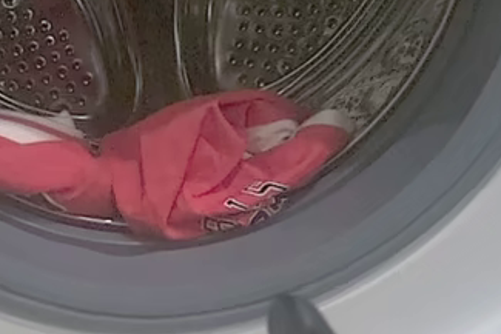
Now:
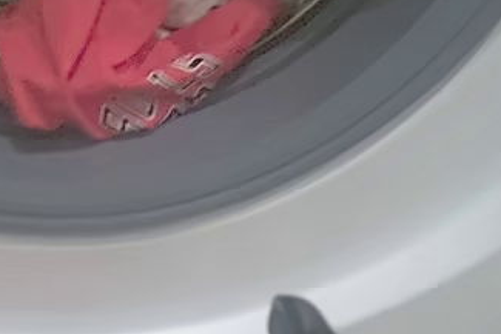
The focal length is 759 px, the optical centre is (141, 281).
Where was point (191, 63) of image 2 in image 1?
[261, 189]
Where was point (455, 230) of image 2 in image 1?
out of view
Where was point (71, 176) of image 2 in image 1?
[164, 283]
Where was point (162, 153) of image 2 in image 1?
[239, 262]
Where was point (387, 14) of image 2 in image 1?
[421, 142]
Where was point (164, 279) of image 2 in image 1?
out of view
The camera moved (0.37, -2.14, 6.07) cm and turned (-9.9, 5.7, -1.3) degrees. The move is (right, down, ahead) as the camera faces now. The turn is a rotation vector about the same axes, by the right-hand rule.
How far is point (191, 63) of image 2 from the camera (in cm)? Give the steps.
Match in image 1: (261, 189)
Lens distortion: small
Without the rotation = (261, 189) rotated by (9.9, -5.7, 1.3) degrees = (191, 55)
Parallax in y = 55 - 63 = -8 px, too small to triangulate
Depth by eye: about 33.6 cm
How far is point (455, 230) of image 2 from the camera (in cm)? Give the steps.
Match in image 1: out of view, so can't triangulate
Depth by eye: about 34.4 cm
